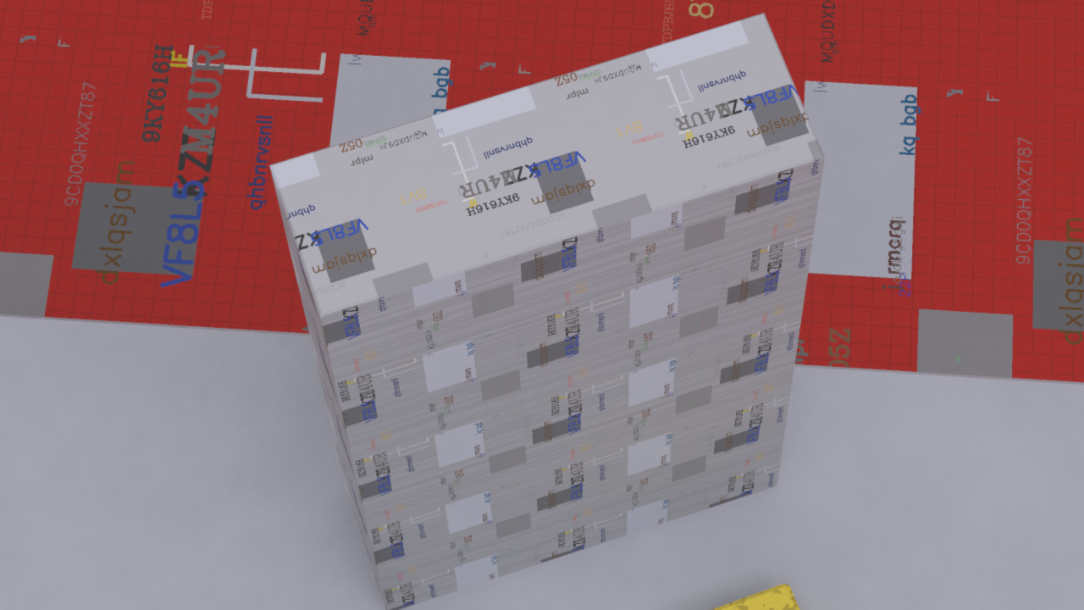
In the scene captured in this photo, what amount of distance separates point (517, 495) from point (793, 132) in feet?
0.830

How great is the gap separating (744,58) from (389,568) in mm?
312

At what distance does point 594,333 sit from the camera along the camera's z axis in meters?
1.072

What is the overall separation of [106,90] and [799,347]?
57.6cm

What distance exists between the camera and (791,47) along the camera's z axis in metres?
2.319

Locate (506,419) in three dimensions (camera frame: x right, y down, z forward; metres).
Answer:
(-0.013, 0.043, 1.119)

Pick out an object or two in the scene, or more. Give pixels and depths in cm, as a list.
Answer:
- box [560, 306]: 104.0 cm

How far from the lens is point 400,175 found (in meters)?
1.001

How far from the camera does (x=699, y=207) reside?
3.292 ft

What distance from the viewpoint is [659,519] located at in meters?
1.282

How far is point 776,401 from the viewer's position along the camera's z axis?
1.198m

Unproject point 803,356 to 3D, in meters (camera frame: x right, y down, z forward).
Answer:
(0.194, 0.038, 2.215)

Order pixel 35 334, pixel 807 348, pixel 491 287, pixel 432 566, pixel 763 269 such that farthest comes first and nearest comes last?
pixel 807 348, pixel 35 334, pixel 432 566, pixel 763 269, pixel 491 287

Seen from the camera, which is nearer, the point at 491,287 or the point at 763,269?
the point at 491,287

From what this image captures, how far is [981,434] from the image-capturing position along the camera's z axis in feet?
4.272

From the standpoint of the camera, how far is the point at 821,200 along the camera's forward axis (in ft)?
7.433

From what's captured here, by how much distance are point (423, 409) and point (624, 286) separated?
3.68 inches

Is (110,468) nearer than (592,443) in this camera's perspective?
No
